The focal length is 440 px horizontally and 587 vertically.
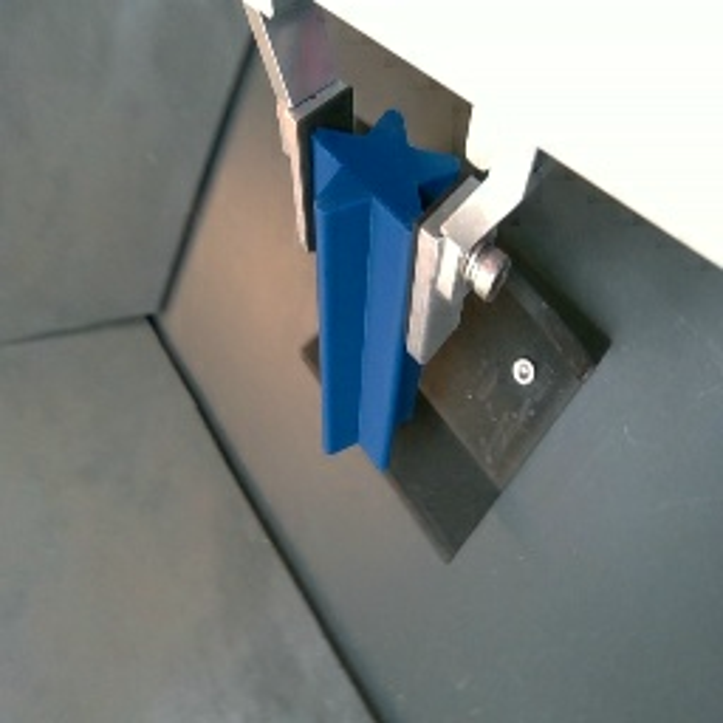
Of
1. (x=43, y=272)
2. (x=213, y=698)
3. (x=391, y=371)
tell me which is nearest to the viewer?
(x=391, y=371)

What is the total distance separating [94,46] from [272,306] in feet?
0.59

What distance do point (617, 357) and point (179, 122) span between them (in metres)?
0.31

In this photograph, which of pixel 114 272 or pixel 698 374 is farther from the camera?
pixel 114 272

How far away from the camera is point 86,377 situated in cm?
38.1

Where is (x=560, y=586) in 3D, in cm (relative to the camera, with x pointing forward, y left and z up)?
(22.4, -10.6, -8.6)

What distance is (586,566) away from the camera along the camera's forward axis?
21.6 centimetres

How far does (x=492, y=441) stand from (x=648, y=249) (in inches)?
3.82

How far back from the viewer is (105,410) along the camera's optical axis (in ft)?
1.21

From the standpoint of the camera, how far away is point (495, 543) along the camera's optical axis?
0.791 ft

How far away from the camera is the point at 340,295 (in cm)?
13.4

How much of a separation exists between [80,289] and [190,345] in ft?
0.34

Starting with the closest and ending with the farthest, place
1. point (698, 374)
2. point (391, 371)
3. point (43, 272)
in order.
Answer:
point (391, 371) < point (698, 374) < point (43, 272)

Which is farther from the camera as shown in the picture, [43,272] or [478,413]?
[43,272]

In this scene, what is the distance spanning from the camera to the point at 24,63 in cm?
30.5

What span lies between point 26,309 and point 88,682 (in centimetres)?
24.3

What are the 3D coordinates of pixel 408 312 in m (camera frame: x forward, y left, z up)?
(0.130, -0.016, 0.011)

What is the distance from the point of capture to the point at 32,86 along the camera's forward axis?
311 mm

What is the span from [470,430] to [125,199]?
0.967 feet

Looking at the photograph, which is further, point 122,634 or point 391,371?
point 122,634

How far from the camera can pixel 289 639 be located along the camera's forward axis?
302 millimetres

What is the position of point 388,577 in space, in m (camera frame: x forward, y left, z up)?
(0.282, -0.022, -0.104)

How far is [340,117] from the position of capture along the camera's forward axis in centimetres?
13.8
